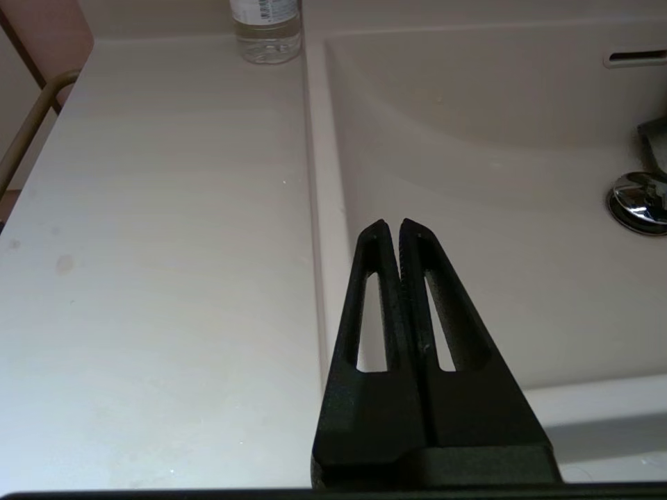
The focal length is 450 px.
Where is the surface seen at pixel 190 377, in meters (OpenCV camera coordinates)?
(-0.087, 0.078, 0.278)

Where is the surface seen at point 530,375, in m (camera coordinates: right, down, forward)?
(0.130, 0.083, 0.289)

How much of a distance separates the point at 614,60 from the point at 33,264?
0.512 meters

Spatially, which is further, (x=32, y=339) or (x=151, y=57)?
(x=151, y=57)

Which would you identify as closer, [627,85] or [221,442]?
[221,442]

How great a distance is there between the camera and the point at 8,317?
31.4 centimetres

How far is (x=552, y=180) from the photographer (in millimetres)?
415

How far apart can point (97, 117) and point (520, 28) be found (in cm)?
40.4

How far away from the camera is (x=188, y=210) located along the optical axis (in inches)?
14.45

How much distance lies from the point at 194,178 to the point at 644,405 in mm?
349

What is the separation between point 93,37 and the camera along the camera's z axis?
0.525 m

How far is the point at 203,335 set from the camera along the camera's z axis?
29.5 cm

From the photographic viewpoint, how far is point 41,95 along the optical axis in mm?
553

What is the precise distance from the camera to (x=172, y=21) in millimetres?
506

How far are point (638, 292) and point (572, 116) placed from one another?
18.7 centimetres

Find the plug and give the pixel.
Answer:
(648, 202)

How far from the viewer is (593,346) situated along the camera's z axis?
30.1 centimetres

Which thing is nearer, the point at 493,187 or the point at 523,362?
the point at 523,362
